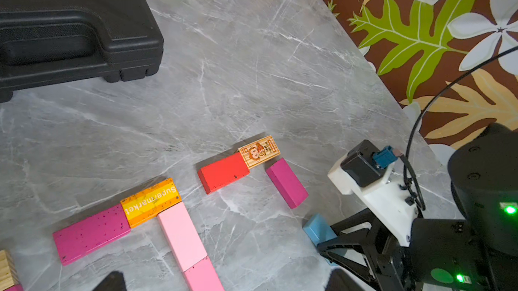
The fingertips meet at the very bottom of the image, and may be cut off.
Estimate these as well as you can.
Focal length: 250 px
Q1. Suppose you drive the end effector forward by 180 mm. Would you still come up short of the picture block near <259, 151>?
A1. yep

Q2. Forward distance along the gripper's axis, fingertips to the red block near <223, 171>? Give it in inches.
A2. The red block near <223, 171> is 7.8 in ahead.

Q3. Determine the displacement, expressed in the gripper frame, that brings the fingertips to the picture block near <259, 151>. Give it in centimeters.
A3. Move the gripper 4.7 cm to the right, 7.1 cm down and 23.5 cm forward.

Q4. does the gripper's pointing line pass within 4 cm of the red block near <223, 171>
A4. nope

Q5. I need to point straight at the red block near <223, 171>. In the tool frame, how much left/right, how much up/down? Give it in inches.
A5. To center the red block near <223, 171> on the tool axis, the gripper moves 0.1 in to the left and 3.0 in down.

